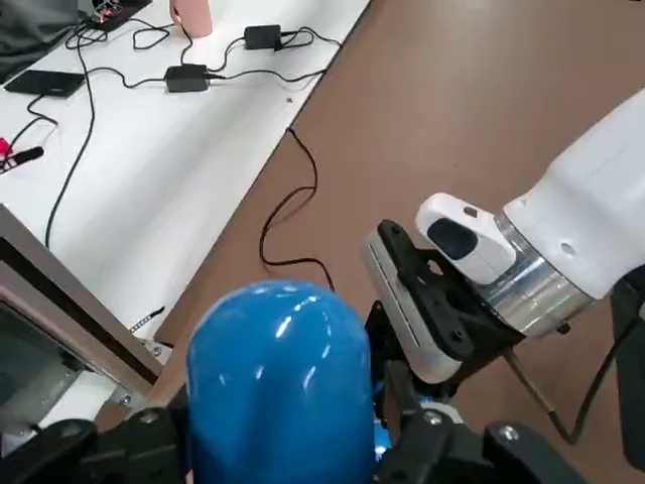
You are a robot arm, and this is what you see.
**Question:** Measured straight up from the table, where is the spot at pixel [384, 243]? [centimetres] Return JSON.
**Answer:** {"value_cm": 22.1}

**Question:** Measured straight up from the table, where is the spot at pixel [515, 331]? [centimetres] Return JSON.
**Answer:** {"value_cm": 19.0}

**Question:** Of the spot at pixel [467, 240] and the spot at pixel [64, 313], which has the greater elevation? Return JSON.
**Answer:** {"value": "spot at pixel [467, 240]"}

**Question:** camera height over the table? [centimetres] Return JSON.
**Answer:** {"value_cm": 44.0}

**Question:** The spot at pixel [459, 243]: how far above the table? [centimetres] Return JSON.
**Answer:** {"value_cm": 23.0}

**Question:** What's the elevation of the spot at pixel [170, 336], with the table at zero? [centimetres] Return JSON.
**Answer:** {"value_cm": 0.0}

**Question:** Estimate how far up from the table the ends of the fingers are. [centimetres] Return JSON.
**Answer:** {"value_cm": 28.6}

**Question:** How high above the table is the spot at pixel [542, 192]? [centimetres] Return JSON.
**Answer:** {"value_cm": 25.6}

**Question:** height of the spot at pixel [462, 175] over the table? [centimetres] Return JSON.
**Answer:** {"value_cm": 0.0}

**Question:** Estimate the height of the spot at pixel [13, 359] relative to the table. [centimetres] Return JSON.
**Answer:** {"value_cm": 5.5}

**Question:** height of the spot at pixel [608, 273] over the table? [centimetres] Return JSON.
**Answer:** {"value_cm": 23.5}

